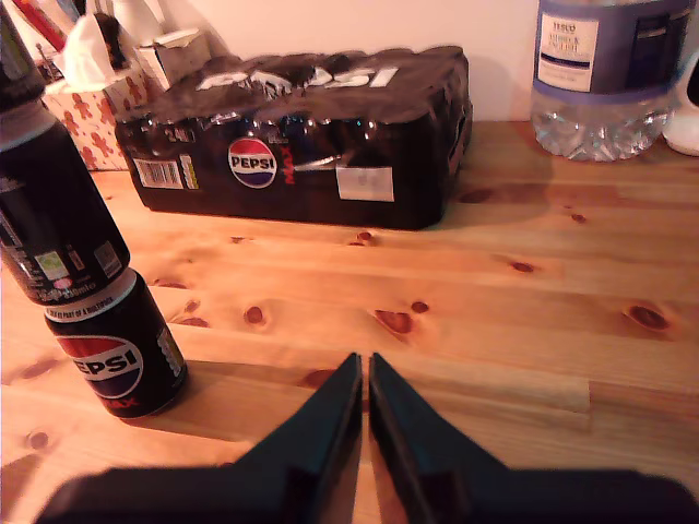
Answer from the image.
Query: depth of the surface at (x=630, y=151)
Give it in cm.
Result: 57.6 centimeters
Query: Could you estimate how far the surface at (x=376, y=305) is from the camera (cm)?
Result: 44.3 centimeters
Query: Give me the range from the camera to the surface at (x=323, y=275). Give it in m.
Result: 0.487 meters
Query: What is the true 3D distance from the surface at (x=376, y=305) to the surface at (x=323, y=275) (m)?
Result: 0.071 meters
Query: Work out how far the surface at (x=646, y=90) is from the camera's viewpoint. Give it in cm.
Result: 52.5 centimeters
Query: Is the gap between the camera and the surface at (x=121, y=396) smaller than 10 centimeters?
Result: Nope
